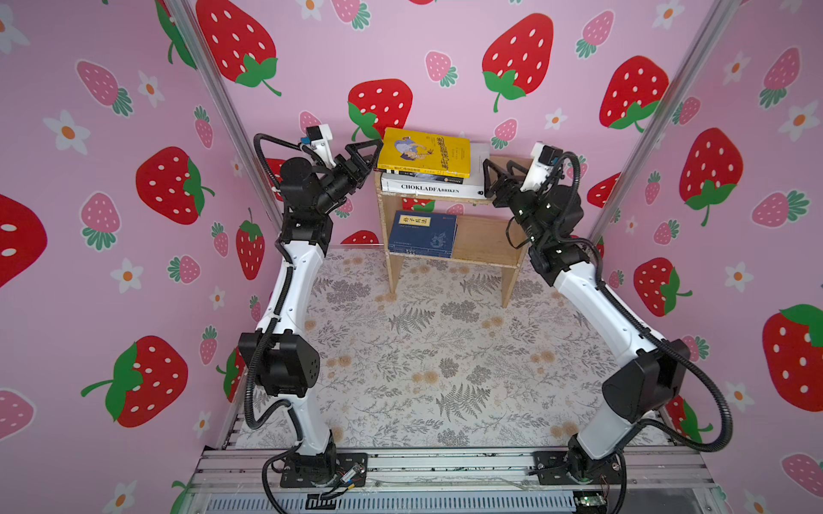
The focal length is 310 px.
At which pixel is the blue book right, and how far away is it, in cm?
(429, 234), 91.4 cm
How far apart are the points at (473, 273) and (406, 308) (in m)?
0.29
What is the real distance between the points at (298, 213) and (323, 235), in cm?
6.6
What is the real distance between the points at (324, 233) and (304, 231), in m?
0.04
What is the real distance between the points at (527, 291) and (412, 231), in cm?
47.8
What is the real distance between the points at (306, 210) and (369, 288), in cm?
54.8
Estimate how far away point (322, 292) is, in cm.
110.7
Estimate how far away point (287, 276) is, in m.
0.53
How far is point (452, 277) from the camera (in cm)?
115.0
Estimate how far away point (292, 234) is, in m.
0.58
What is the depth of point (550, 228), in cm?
57.0
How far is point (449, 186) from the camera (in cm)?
72.0
